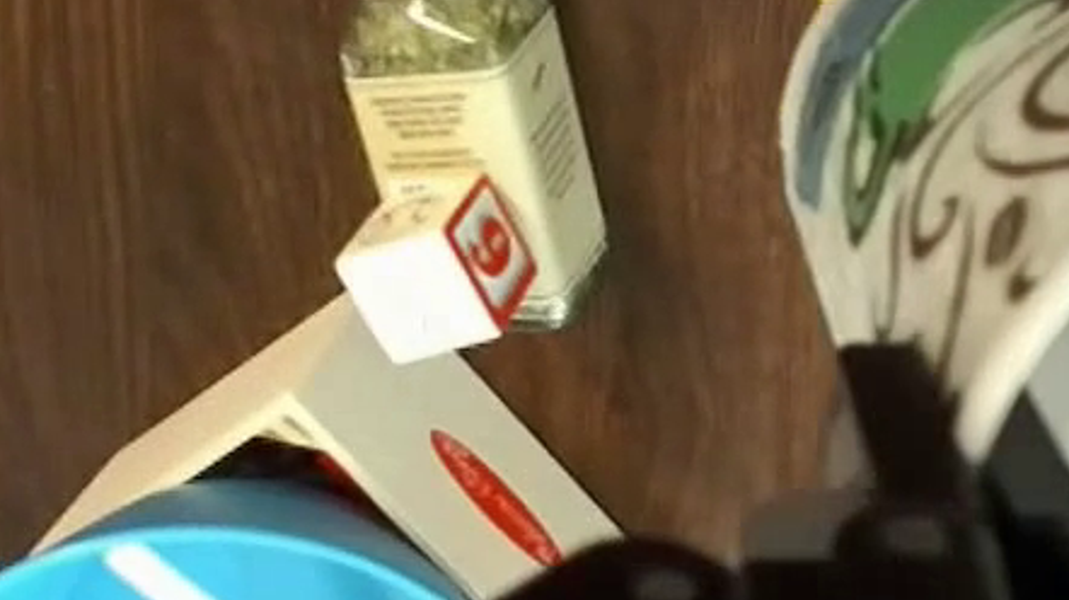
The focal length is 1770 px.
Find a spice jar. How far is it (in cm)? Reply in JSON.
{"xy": [451, 42], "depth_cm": 40.5}
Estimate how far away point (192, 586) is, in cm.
43.3
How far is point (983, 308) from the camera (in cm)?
15.8
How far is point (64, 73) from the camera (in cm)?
49.6
